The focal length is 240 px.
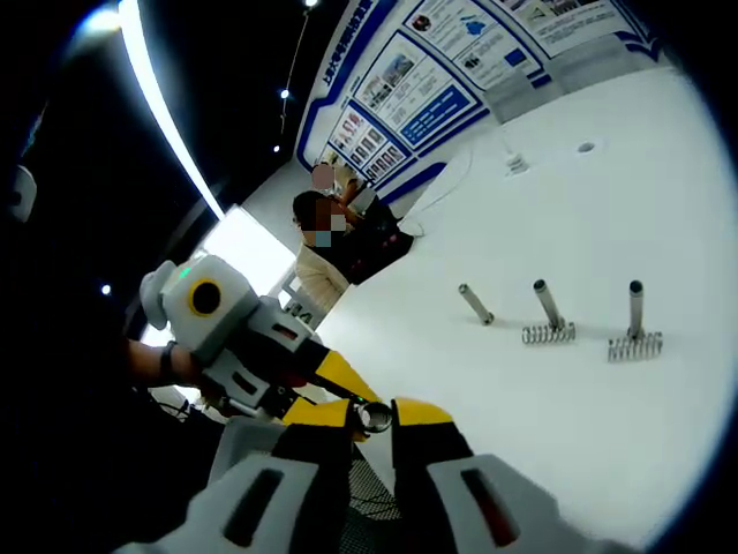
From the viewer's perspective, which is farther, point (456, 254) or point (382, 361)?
point (456, 254)

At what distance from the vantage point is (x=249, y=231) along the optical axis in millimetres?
4046

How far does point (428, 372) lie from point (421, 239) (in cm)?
39.3

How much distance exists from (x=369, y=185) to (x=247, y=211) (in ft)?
7.862

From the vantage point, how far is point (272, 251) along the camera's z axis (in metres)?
4.207

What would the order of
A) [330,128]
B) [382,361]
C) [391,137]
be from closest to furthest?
[382,361], [391,137], [330,128]

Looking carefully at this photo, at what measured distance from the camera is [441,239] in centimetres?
50.4

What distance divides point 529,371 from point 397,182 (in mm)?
3510

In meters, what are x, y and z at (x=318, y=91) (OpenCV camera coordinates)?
(-0.729, -2.611, 2.430)

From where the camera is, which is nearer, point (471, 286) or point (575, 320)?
point (575, 320)

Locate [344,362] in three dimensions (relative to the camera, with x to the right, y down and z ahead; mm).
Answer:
(-18, 48, 145)

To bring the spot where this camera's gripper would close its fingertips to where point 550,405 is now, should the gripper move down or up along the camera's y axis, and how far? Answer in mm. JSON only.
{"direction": "down", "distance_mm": 31}

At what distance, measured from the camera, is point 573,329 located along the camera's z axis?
15.7cm

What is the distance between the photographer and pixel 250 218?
404.4 centimetres

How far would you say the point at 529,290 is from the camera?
9.08 inches

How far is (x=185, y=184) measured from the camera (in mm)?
2567

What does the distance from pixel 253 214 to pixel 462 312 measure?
4.741 meters

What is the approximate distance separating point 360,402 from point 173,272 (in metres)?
0.170

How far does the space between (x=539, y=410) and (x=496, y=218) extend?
1.103ft

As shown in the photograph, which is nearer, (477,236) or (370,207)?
(477,236)

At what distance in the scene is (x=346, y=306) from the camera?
27.01 inches

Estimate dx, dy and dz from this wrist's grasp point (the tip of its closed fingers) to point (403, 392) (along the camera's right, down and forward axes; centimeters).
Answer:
(3.3, 7.1, 15.4)

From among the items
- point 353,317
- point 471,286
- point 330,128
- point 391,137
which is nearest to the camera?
point 471,286

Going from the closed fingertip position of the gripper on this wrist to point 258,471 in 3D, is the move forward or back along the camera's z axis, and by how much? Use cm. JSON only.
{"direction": "back", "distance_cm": 7.9}

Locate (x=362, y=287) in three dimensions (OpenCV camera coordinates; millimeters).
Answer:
(-30, 5, 694)

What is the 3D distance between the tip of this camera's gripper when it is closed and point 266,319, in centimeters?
10.8

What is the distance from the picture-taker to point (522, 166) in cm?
39.2
